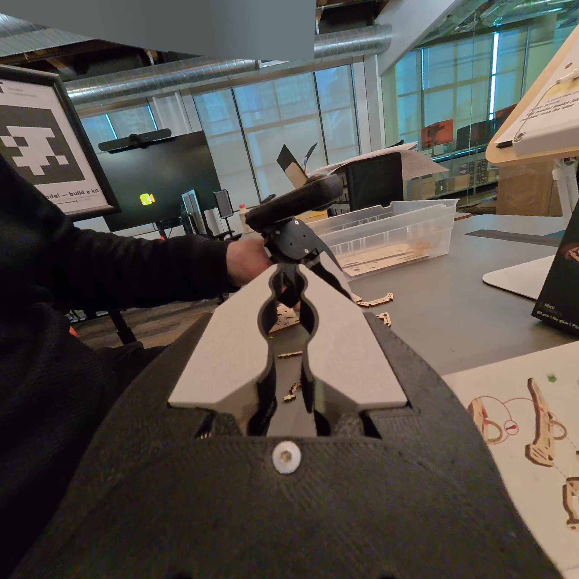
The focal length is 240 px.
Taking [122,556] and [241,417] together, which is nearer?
[122,556]

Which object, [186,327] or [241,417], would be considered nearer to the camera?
[241,417]

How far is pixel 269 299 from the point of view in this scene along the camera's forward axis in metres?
0.102

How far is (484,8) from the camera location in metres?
3.509

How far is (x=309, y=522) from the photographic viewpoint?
4.1 centimetres

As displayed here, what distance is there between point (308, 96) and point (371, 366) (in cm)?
578.3

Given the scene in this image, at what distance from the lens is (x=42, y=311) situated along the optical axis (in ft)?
0.766

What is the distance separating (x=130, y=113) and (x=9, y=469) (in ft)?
18.454

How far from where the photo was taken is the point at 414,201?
0.553 meters

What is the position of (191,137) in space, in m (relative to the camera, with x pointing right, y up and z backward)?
(-1.317, 2.052, -3.270)

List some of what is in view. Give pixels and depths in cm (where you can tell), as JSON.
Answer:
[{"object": "picture instruction sheet", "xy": [517, 438], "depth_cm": 11.4}, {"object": "clear plastic bin", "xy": [391, 232]}, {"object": "black box", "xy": [561, 282], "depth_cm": 22.6}]

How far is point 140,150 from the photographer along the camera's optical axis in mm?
3231

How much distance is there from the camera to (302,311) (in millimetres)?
106

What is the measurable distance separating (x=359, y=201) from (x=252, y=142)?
15.903 ft

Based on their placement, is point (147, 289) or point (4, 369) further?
point (147, 289)

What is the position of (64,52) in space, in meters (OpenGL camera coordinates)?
(-2.777, 2.926, -3.001)

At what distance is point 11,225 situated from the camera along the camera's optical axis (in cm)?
23.1

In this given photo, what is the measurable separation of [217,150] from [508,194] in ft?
15.090
